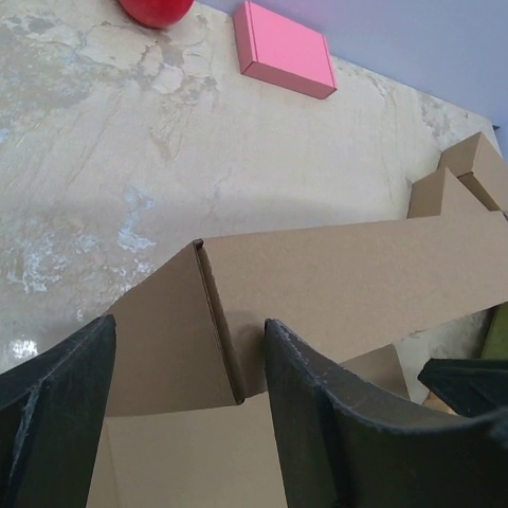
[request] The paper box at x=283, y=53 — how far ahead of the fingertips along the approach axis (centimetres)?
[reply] 40.3 centimetres.
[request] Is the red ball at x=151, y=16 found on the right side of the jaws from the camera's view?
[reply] No.
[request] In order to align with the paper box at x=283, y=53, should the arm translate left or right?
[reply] Right.
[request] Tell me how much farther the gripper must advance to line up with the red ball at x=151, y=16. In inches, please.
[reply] 13.4 inches.
